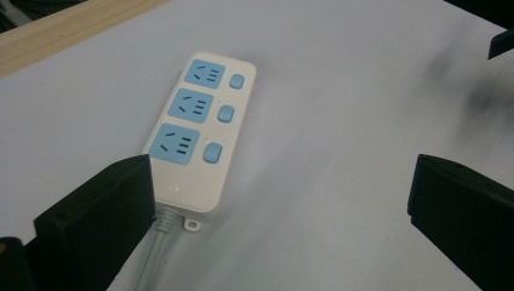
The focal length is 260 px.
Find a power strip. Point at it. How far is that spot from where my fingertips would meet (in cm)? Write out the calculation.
Where the fingertips would meet: pixel (279, 163), depth ≈ 11.4 cm
Power strip: pixel (189, 147), depth ≈ 22.0 cm
Forward = object depth − fingertip depth = 22.0 − 11.4 = 10.6 cm
Right of the fingertips ≈ -6.6 cm
Down from the fingertips ≈ -0.6 cm
Distance = √(forward² + right² + down²) = √(10.6² + (-6.6)² + (-0.6)²) = 12.5 cm
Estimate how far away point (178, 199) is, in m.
0.197
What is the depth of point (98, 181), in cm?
7.1
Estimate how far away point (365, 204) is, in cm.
24.8
